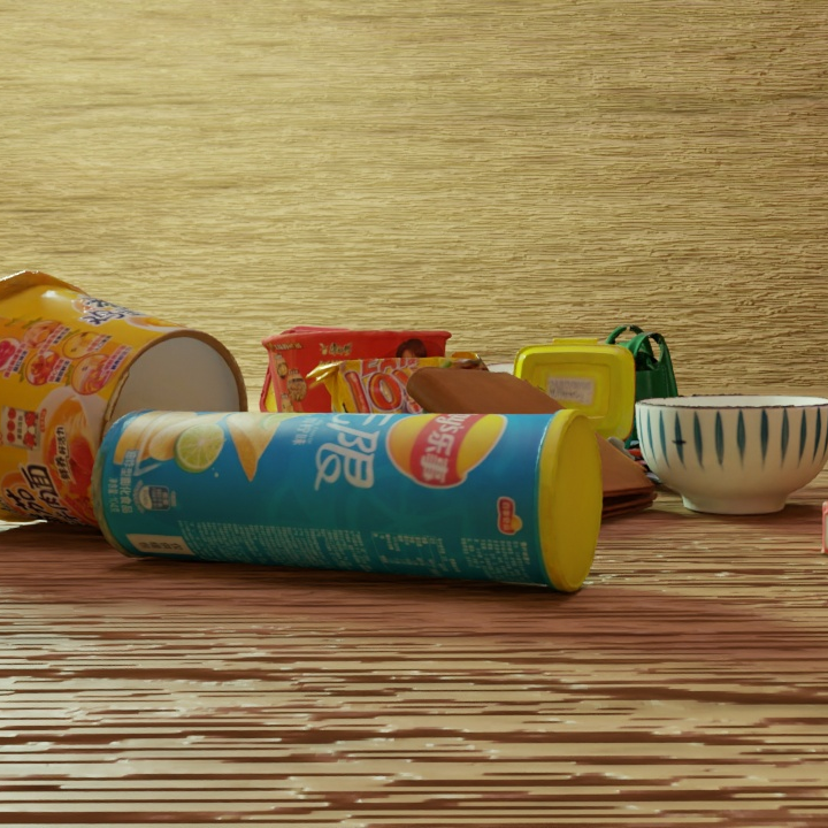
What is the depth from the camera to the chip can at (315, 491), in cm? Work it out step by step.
Edges: (92, 497), (601, 504)
Physical size across the line of sight ≈ 21.7 cm
Apparent size = sqrt((601 - 92)^2 + (504 - 497)^2) = 509 px
Focal length ≈ 1060 px
Depth = focal length * physical size / apparent size = 1060 * 21.7 / 509 = 45.2 cm
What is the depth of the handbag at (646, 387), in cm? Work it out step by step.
Edges: (615, 328), (636, 445)
Physical size across the line of sight ≈ 12.2 cm
Apparent size = sqrt((636 - 615)^2 + (445 - 328)^2) = 119 px
Depth = focal length * physical size / apparent size = 1060 * 12.2 / 119 = 108.7 cm
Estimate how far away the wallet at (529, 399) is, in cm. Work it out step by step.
Edges: (423, 368), (651, 503)
Physical size across the line of sight ≈ 15.6 cm
Apparent size = sqrt((651 - 423)^2 + (503 - 368)^2) = 265 px
Depth = focal length * physical size / apparent size = 1060 * 15.6 / 265 = 62.4 cm
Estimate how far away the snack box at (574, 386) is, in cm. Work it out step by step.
Edges: (519, 350), (632, 427)
Physical size across the line of sight ≈ 10.4 cm
Apparent size = sqrt((632 - 519)^2 + (427 - 350)^2) = 137 px
Depth = focal length * physical size / apparent size = 1060 * 10.4 / 137 = 80.5 cm
